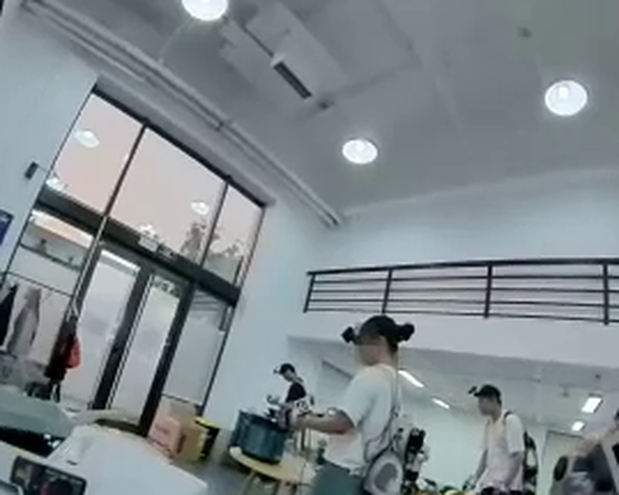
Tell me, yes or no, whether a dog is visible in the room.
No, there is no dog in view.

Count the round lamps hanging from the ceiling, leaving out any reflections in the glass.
Three round lamps.

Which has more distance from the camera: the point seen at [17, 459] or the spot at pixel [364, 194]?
the spot at pixel [364, 194]

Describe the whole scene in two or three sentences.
This is a tilted view of a tall, white-walled indoor space with big dark-framed windows and glass doors on the left and a black-railed upper level on the right. Several people wearing dark headgear stand in the lower part of the view, some in white shirts with bags on their backs. Clothes hang at the far left, and cardboard boxes sit on the floor near the doors.

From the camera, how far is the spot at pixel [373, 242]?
6.51 m

